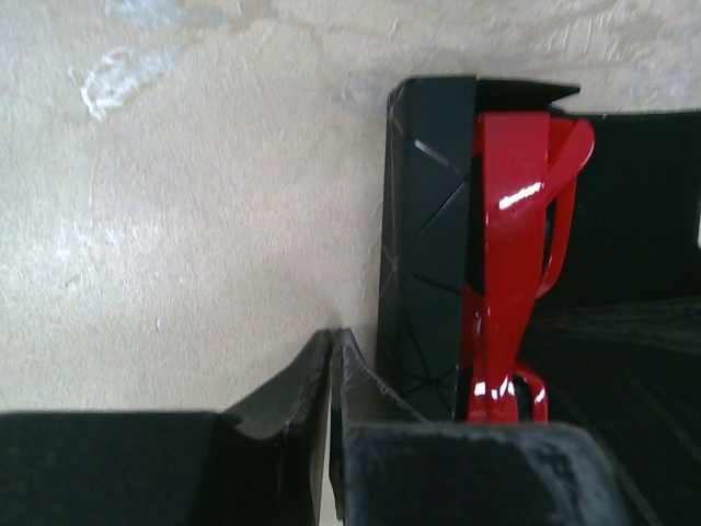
**Please report the distance between the lens and the spot at (179, 484).**
30 mm

**How far is the black case at (422, 241) from the red sunglasses at (509, 219)?
a: 39 mm b: 81 mm c: 56 mm d: 27 mm**
d

**I'd like the distance from the camera to the red sunglasses at (509, 219).
a: 124 mm b: 57 mm c: 26 mm d: 269 mm**
a

**Tell me the distance between the spot at (13, 400) and the spot at (246, 42).
a: 292 mm b: 30 mm c: 63 mm d: 136 mm**
d

**Give the depth of the black case at (422, 241) relative to the camera.
a: 123 mm b: 62 mm**
a

**How far back from the lens is the spot at (13, 400)?
a: 65 mm b: 31 mm c: 135 mm d: 15 mm**
c

